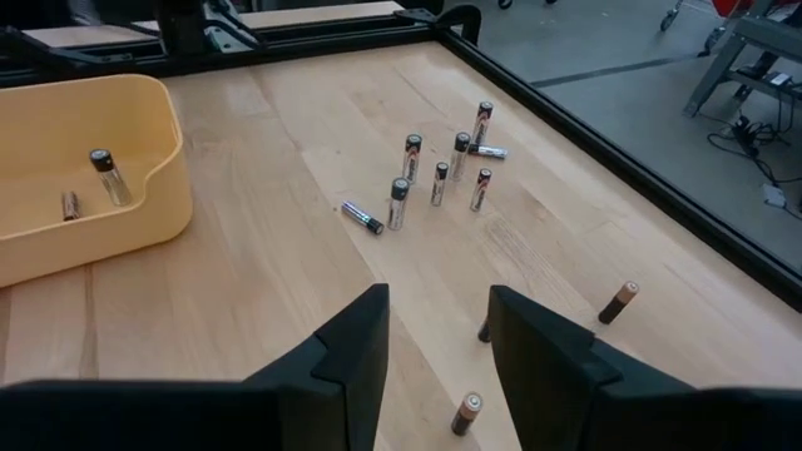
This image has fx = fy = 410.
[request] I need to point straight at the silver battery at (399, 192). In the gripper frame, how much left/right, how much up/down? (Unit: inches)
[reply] 0.6 inches left / 1.3 inches down
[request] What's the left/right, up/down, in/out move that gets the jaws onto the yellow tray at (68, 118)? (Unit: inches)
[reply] 11.5 inches left / 0.9 inches up / 9.9 inches forward
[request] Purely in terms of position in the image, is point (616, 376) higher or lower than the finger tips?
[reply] lower
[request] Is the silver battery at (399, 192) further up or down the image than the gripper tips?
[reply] up
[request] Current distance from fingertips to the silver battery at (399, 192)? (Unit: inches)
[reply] ~8.7 inches
